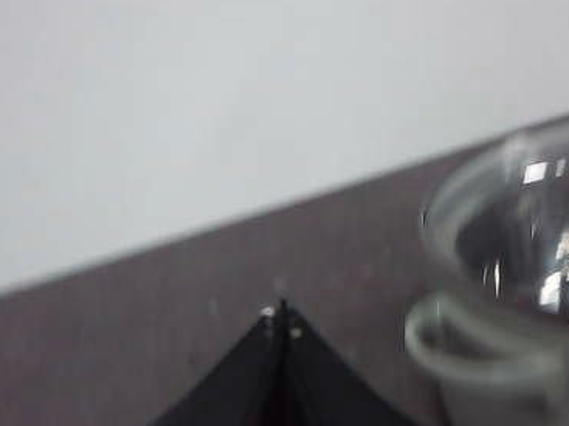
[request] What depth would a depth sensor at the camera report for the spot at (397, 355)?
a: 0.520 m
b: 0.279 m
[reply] a
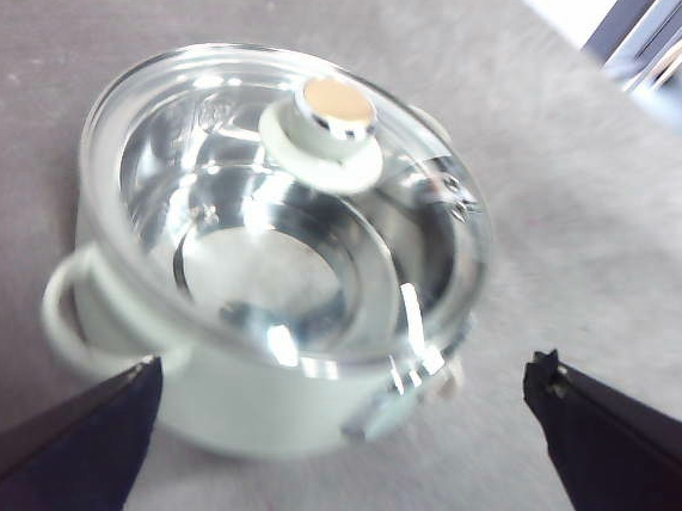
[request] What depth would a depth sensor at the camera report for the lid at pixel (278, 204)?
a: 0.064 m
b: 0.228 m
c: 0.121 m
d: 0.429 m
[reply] d
